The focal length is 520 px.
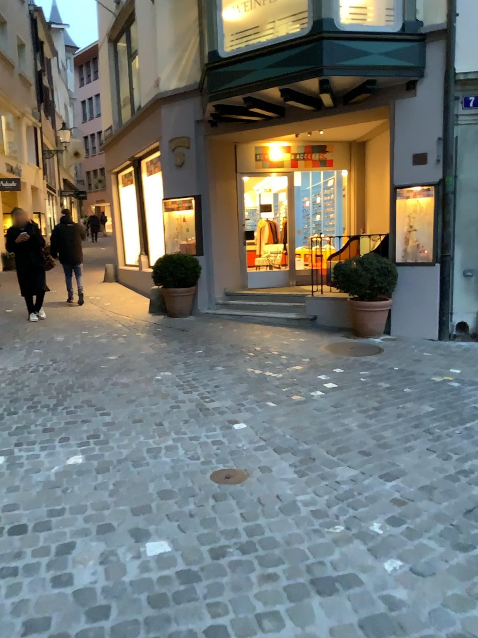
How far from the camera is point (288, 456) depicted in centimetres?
314

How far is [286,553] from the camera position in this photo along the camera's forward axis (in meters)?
2.17

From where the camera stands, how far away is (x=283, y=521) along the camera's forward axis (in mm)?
2420

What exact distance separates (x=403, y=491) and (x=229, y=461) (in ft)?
3.22

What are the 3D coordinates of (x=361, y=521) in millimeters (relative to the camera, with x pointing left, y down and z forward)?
(-567, 962, 2408)

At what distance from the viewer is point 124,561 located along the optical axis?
6.94 ft

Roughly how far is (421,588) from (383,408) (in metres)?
2.10

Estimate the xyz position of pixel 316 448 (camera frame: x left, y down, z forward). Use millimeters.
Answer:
(-487, 849, 3250)

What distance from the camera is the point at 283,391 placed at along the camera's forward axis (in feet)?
14.5

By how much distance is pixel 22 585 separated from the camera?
196 cm

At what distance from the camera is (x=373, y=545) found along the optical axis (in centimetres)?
221

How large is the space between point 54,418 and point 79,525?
1.54 m

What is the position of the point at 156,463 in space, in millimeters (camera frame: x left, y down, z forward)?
(471, 878, 3031)

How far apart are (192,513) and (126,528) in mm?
311

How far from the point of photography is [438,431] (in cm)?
350

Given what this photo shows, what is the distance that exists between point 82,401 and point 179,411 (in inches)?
32.6

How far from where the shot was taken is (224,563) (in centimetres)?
211
